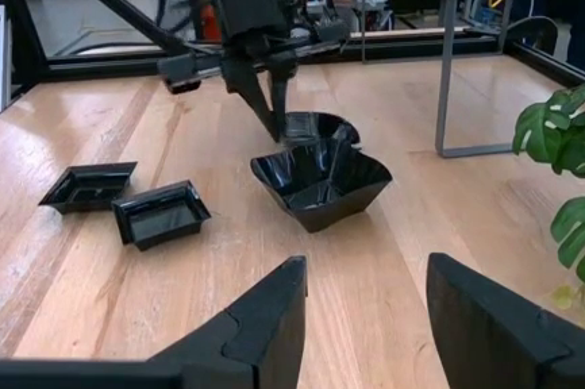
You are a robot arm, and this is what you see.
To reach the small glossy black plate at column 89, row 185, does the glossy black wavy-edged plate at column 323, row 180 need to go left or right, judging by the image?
left
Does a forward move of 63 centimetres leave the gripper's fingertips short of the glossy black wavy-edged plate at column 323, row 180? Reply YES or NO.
NO.
